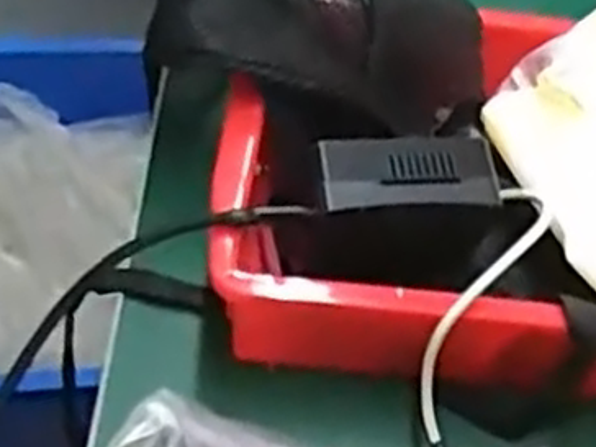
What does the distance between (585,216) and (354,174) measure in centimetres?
10.0

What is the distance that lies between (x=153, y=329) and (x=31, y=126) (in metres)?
0.659

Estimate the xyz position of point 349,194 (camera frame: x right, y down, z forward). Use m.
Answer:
(0.020, -0.011, 0.420)

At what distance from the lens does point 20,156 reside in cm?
109.9

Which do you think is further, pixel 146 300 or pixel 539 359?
pixel 146 300

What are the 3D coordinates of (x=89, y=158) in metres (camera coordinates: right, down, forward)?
(-0.206, -0.066, 1.091)

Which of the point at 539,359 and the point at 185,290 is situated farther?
the point at 185,290

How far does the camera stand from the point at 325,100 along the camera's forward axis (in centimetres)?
47.5

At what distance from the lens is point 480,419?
0.466 meters

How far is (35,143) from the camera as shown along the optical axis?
3.588 feet

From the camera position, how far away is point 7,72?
118.3cm

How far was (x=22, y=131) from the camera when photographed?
43.28 inches

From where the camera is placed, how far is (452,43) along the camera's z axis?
1.674 feet

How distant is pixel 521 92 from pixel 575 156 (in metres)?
0.054

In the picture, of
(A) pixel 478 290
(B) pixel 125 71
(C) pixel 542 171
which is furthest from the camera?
(B) pixel 125 71

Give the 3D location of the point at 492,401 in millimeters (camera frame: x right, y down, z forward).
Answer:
(83, 76, 463)

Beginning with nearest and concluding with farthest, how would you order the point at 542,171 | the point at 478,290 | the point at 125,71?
the point at 478,290 → the point at 542,171 → the point at 125,71

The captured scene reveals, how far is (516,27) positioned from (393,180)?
140mm

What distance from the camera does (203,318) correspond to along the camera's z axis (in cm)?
48.7

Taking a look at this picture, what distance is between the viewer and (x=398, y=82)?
19.53 inches

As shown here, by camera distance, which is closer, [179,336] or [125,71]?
[179,336]

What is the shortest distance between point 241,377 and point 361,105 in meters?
0.131

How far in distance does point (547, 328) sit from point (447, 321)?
0.132 feet
